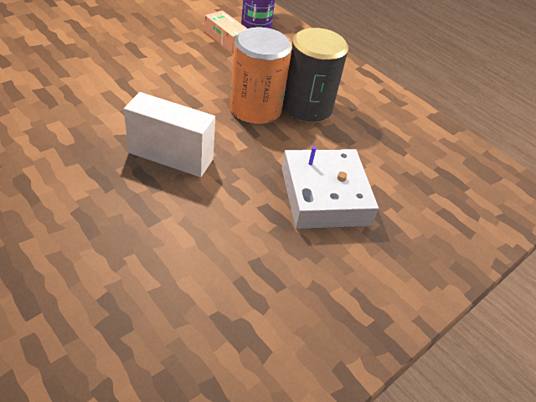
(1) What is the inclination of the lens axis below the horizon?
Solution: 47°
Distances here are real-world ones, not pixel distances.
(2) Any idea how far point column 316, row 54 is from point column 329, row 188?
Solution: 18 centimetres
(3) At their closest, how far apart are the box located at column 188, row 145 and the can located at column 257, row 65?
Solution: 9 centimetres
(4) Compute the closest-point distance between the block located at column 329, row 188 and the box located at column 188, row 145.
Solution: 9 centimetres
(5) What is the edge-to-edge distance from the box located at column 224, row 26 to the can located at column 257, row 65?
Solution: 11 centimetres
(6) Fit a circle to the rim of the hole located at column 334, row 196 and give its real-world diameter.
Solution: 1 centimetre
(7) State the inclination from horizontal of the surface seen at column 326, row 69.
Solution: 90°
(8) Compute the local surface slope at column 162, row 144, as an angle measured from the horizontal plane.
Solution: 90°
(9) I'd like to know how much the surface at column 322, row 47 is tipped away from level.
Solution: 0°
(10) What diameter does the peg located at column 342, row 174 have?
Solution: 1 centimetre
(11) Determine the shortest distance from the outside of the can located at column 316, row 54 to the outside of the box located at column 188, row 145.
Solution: 14 centimetres
